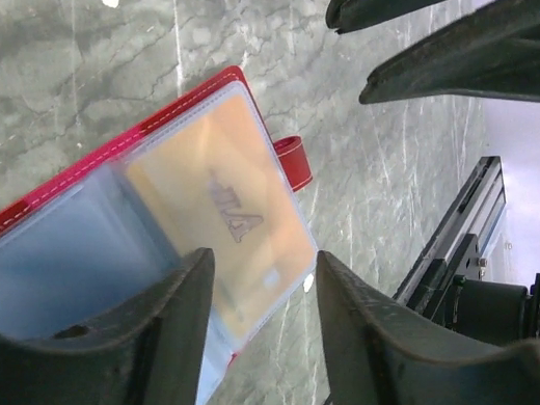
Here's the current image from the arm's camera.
**Question:** Give me the range from the camera to the surface at (334, 335).
**Answer:** About 4.3 inches

**Question:** How far does the camera sit from the surface at (358, 116)?
**Answer:** About 10.5 inches

**Question:** Is the surface at (513, 128) further away from the camera than the surface at (159, 345)? True or false?
**Answer:** True

**Question:** Depth reading at the surface at (22, 168)?
**Answer:** About 4.5 inches

